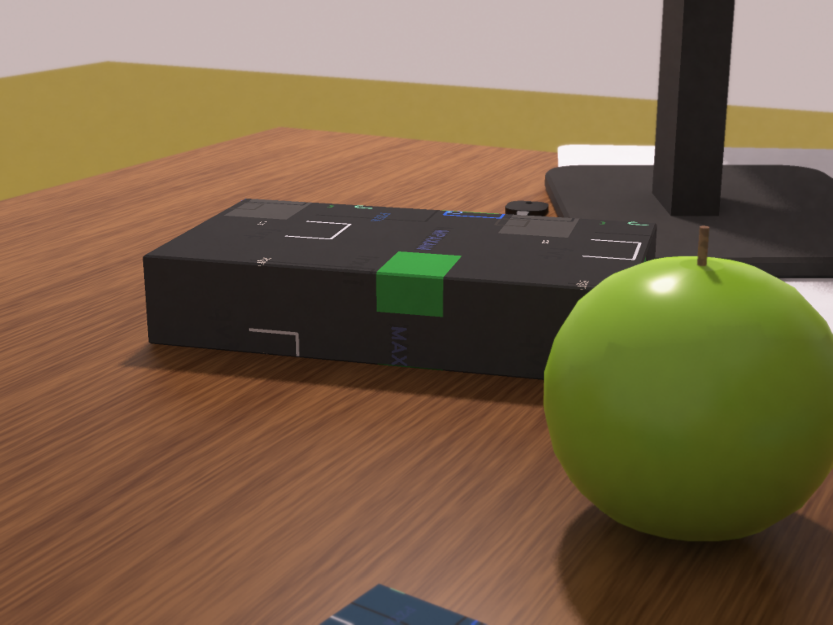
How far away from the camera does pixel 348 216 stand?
0.54 meters

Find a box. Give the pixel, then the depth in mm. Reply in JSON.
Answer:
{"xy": [384, 283], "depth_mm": 461}

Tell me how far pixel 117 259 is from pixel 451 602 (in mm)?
353

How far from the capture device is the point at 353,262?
1.553ft

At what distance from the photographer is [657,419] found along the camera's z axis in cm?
30.6

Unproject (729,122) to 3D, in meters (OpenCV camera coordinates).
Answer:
(1.176, -0.714, 4.746)

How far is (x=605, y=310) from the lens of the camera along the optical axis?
32.4cm

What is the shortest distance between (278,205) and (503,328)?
0.500ft

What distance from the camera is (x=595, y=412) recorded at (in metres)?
0.32

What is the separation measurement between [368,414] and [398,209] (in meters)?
0.15

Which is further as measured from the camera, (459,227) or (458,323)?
(459,227)

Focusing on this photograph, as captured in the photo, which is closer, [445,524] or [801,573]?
[801,573]

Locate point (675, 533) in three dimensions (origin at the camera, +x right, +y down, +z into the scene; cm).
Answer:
(6.6, 5.7, 32.4)

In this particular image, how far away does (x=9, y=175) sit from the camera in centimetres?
383.0

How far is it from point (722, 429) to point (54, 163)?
3.92 meters

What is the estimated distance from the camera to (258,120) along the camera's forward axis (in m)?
4.79

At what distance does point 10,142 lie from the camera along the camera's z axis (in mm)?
4368

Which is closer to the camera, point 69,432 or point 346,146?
point 69,432
